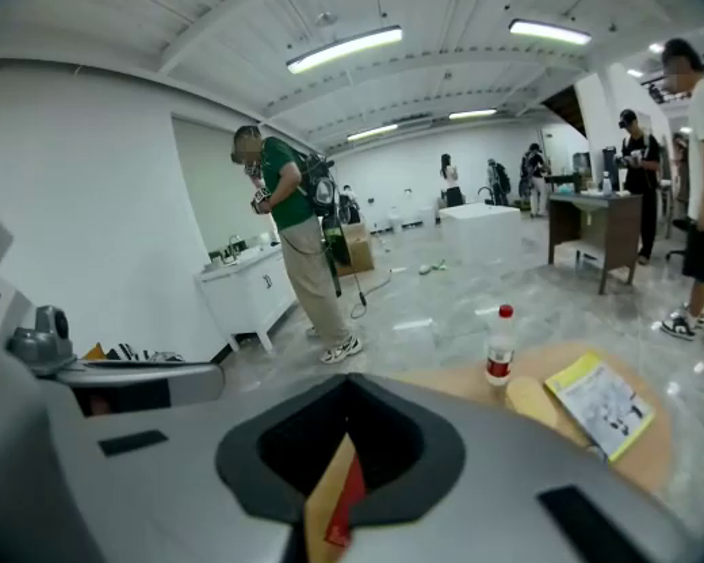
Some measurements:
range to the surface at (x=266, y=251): 1.87 metres
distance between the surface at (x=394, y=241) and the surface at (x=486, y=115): 4.02 metres
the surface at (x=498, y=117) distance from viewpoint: 3.51 metres
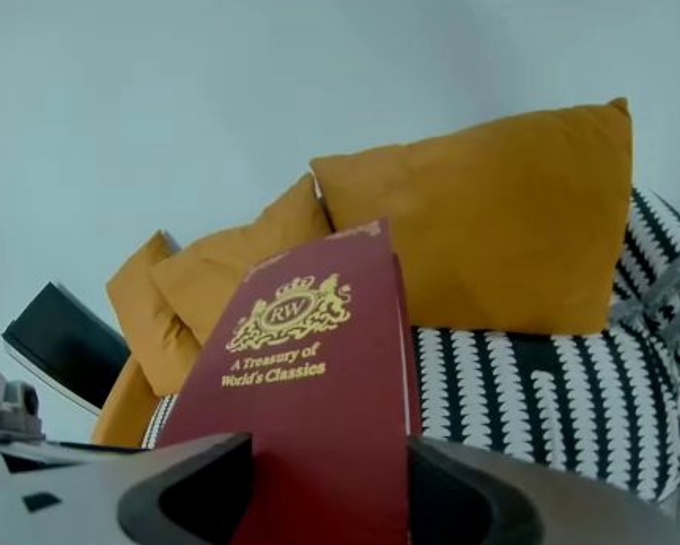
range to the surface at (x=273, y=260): 0.19 metres
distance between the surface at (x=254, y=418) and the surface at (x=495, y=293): 0.40 metres
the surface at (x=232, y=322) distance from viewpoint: 0.15 metres
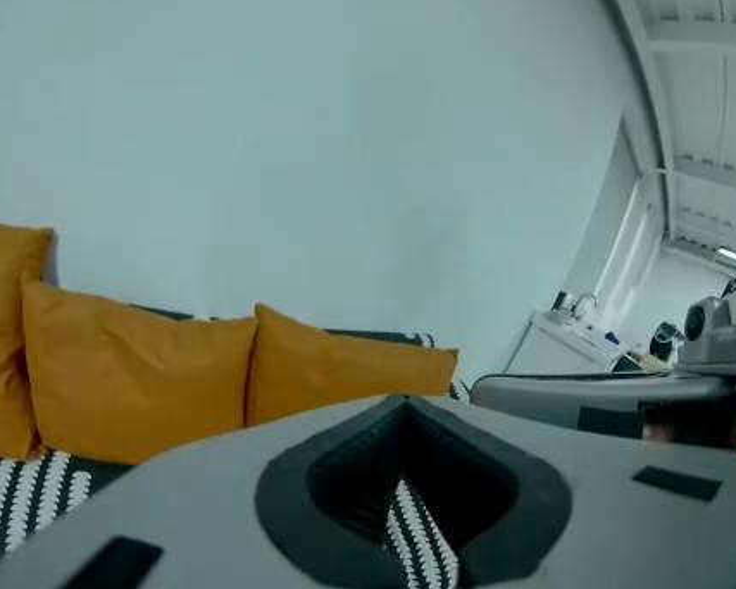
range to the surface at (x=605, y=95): 0.85 metres
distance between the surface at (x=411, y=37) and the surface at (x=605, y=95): 1.36 metres
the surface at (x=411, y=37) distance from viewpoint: 0.49 metres
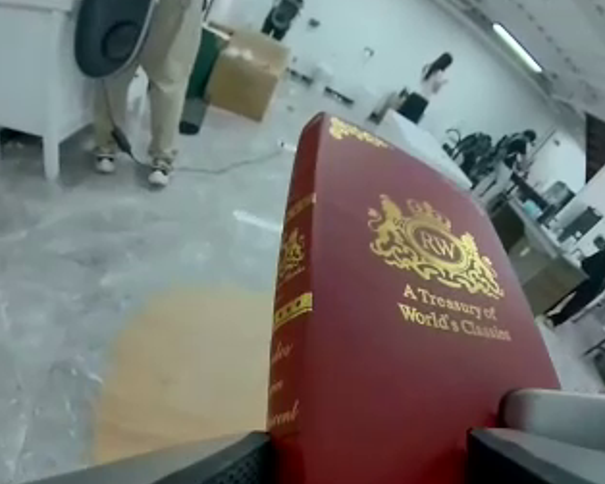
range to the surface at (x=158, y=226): 1.34 metres
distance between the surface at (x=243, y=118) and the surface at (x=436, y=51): 3.83 metres
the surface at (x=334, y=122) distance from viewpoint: 0.16 metres
